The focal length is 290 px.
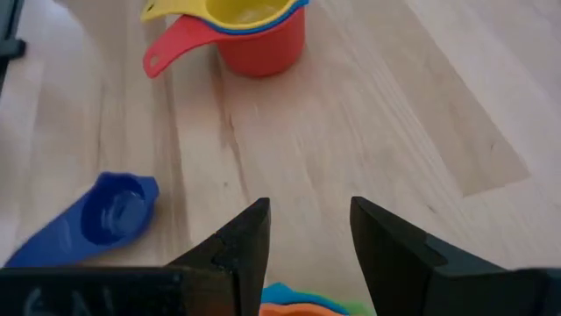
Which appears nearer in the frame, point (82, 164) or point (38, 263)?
point (38, 263)

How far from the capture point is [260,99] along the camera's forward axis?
0.797ft

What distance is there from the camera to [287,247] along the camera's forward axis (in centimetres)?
18.9

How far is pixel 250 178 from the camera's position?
0.700 feet

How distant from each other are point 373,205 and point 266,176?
12.3cm

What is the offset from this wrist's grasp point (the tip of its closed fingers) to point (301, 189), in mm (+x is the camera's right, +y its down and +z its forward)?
(3, 1, 95)

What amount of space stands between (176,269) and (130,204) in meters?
0.202

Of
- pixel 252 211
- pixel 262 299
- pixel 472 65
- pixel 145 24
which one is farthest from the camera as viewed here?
pixel 145 24

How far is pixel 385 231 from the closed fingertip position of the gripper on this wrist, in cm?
3.7

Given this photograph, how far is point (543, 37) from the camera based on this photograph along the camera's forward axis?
0.753 feet

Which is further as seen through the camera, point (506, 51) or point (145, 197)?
point (506, 51)

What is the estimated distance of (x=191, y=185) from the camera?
0.218 m

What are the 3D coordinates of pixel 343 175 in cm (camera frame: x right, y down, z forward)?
(4.4, 1.0, 20.4)

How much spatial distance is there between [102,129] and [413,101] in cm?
26.7

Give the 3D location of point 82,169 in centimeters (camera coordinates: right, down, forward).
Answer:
(-16.9, 0.7, 23.8)

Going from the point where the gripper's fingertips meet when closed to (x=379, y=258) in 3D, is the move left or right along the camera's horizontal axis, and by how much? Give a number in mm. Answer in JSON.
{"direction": "right", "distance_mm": 17}

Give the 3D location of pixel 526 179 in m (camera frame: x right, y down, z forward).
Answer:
(0.161, 0.012, 0.185)

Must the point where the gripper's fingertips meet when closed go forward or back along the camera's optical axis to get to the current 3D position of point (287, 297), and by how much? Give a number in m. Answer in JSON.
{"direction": "forward", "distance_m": 0.028}

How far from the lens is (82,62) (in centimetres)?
29.5

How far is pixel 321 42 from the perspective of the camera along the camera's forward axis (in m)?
0.260

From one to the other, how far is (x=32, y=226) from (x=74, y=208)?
0.058 meters

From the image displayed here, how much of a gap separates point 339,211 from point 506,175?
11.4 cm

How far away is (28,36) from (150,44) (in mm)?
165

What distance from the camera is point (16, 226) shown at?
22.4 cm

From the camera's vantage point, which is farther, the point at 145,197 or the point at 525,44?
the point at 525,44

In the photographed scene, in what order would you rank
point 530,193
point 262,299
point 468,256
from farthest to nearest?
point 530,193 → point 262,299 → point 468,256

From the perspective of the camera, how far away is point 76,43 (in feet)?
1.018
